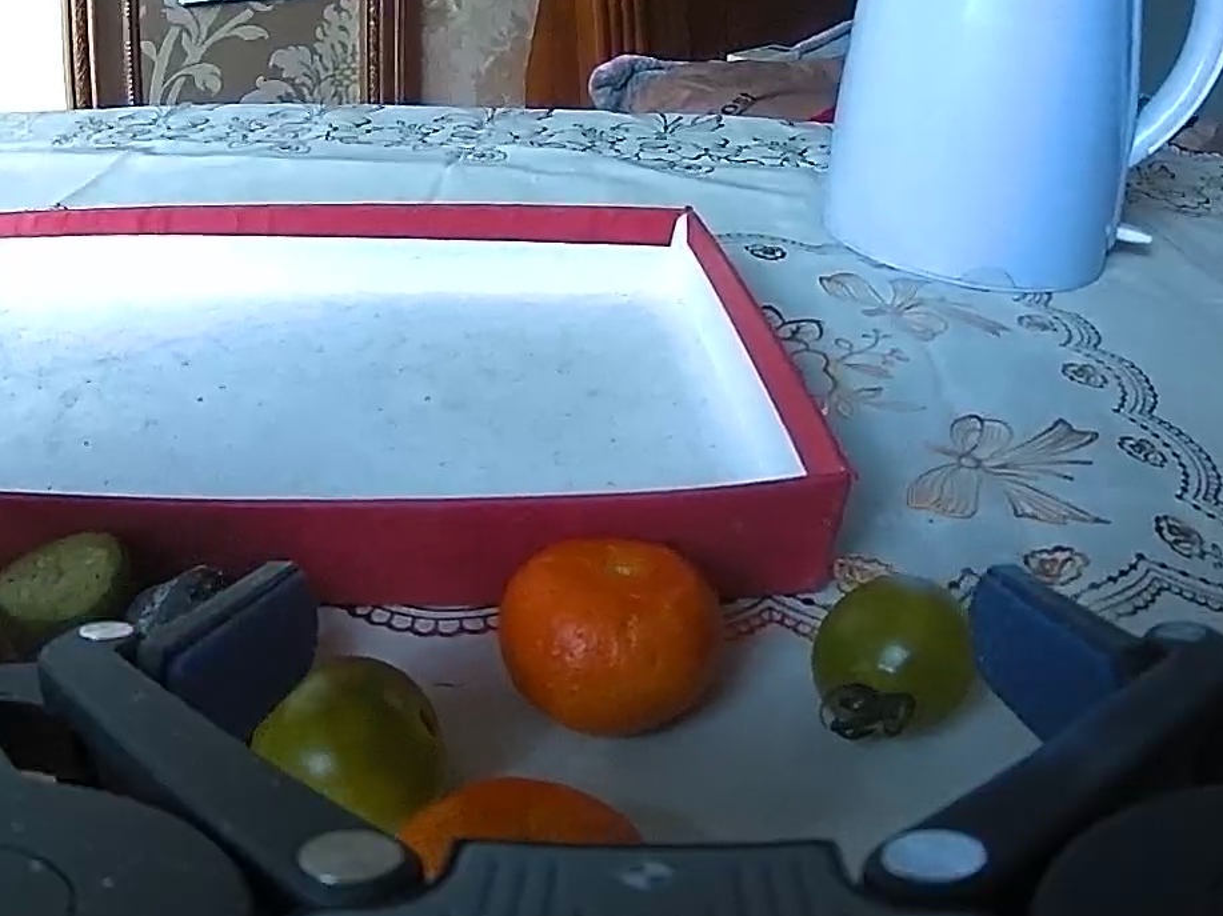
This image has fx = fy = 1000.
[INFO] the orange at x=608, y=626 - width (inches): 1.7
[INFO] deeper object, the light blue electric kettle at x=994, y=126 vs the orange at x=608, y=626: light blue electric kettle
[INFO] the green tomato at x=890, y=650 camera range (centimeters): 18.0
